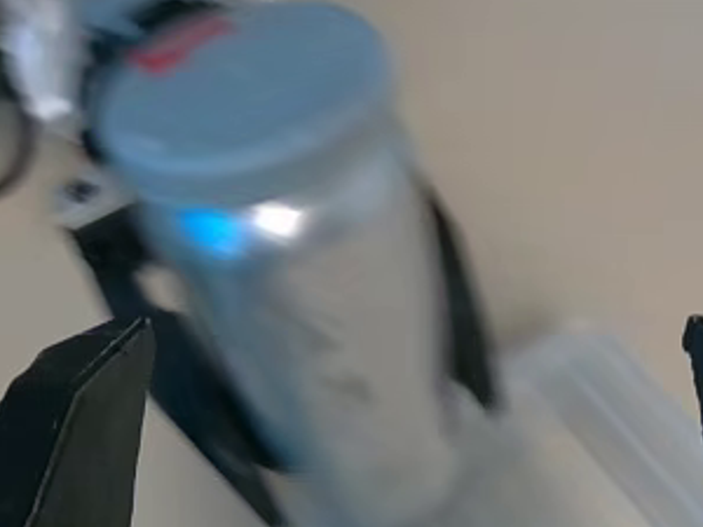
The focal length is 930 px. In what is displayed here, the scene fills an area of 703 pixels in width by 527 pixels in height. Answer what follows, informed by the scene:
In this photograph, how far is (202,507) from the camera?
286mm

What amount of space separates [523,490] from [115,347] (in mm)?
200

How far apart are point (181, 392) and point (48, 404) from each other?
0.322 ft

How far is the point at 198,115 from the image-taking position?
15.3 cm

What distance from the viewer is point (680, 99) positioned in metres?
0.381

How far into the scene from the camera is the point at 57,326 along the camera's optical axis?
0.336 m

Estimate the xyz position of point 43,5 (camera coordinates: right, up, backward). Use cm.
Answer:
(-6.3, 5.2, -19.0)

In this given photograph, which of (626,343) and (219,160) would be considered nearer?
(219,160)

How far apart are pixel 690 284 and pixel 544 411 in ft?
0.237

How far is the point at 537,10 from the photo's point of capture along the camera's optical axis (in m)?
0.428

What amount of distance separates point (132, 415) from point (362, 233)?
0.056 meters

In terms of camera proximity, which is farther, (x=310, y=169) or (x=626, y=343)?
(x=626, y=343)

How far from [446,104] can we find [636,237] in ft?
0.337

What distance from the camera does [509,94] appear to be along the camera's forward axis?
1.292 ft

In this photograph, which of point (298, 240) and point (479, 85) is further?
point (479, 85)

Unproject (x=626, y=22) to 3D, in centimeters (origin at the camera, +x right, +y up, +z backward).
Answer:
(12.2, 10.7, -41.6)

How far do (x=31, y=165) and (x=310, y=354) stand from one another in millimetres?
262

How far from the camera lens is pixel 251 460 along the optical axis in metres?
0.199

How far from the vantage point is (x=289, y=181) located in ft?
0.479

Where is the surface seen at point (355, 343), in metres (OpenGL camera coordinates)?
(0.001, -0.015, -0.170)

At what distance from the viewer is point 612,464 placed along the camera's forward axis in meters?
0.287
